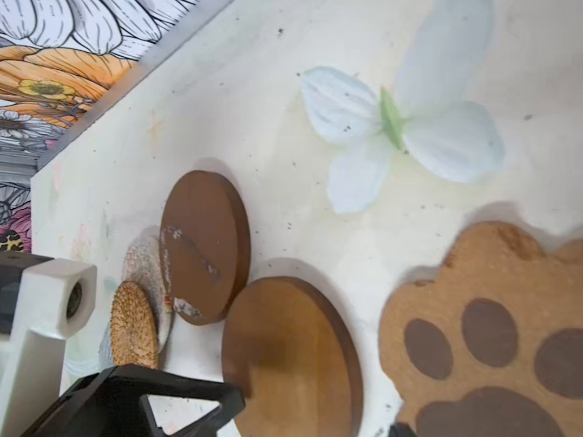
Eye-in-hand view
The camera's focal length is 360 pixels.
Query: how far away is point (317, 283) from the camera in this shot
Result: About 20.5 centimeters
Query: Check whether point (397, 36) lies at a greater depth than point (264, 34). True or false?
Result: False
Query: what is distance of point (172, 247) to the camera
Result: About 30.1 centimeters
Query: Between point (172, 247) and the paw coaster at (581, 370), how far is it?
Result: About 26.8 centimeters
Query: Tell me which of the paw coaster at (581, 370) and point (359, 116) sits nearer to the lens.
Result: The paw coaster at (581, 370)
